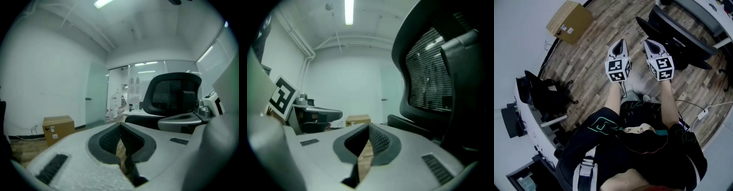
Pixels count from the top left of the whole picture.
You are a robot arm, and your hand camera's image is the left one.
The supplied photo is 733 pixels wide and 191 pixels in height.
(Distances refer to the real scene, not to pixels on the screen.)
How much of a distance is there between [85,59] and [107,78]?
1167 mm

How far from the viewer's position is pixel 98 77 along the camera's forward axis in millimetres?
2101

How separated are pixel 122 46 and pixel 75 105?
3.17 metres

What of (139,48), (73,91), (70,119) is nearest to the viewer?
(70,119)

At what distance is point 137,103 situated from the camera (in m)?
1.86

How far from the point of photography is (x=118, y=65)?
7.457 ft

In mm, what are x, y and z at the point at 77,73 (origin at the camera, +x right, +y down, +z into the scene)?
(-1301, -656, 1432)

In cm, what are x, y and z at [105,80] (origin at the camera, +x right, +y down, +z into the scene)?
(-63.2, -65.9, 239.1)

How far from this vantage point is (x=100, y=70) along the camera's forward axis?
7.098 ft

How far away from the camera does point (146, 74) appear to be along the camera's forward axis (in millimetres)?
1784

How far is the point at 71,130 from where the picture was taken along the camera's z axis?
0.91 metres

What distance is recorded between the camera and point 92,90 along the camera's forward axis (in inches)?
75.32

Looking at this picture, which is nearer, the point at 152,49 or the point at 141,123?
the point at 141,123

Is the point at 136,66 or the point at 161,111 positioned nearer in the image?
the point at 161,111

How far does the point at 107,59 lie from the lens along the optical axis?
257.0 cm

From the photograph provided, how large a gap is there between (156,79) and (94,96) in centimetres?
209.3

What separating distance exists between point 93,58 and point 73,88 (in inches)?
53.89

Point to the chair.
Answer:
[173,93]
